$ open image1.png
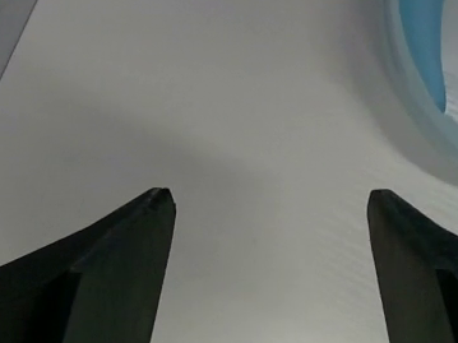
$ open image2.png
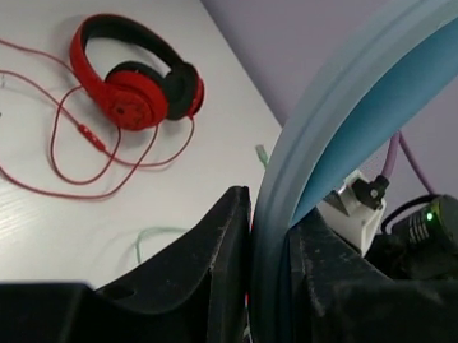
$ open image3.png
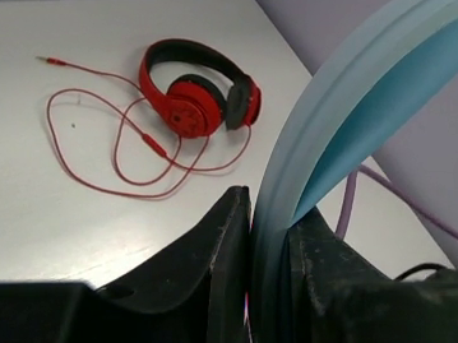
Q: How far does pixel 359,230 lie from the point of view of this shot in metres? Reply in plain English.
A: 0.77m or so.
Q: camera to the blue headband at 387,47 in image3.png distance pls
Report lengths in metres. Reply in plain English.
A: It's roughly 0.10m from the lens.
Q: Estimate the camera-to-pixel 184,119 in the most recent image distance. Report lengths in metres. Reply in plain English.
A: About 0.68m.
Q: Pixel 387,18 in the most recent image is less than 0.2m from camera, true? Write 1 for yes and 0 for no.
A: 1
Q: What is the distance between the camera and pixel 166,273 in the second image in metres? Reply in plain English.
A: Depth: 0.09m.
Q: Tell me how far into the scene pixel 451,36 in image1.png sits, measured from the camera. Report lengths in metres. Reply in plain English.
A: Estimated at 0.23m.
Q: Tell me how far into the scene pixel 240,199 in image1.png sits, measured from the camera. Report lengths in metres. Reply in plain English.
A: I'd estimate 0.26m.
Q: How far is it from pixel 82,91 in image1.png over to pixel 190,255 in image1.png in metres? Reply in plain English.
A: Around 0.10m, point to point.
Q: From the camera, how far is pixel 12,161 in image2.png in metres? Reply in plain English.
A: The depth is 0.56m.
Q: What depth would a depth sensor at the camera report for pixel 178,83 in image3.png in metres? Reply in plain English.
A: That's 0.69m.
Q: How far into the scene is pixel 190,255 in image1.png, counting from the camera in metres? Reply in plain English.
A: Depth: 0.26m.
